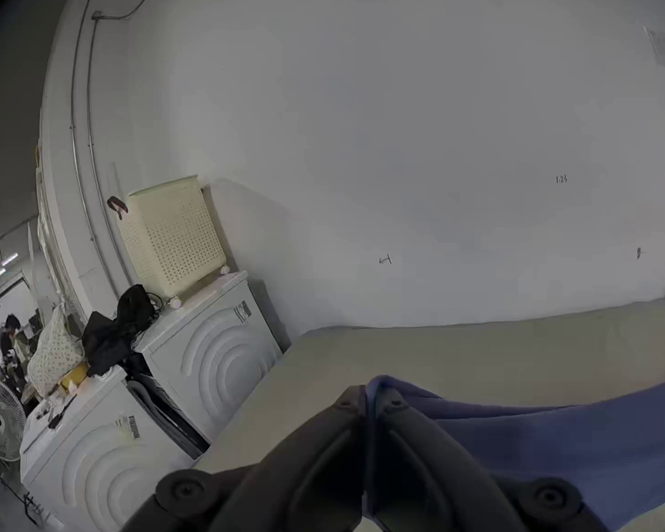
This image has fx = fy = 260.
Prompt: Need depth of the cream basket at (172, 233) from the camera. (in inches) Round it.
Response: ~38 in

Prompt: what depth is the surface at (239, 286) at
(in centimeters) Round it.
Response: ~107 cm

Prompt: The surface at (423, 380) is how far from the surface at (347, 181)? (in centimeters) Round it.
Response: ~68 cm

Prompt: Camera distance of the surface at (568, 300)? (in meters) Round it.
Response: ~0.64 m

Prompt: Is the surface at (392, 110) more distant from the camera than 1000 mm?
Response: nope

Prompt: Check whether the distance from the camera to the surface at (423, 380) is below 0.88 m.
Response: yep

